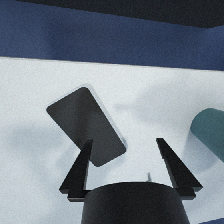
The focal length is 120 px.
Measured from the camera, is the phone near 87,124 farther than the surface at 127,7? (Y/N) N
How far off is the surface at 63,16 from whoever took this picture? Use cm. I'd estimate 72.4 cm.
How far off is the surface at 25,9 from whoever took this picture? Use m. I'd say 0.680 m.
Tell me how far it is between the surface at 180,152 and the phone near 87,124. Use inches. Somewhere around 8.6 in.
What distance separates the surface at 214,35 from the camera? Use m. It's 0.938 m away.
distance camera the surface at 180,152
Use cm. That's 27.0 cm.
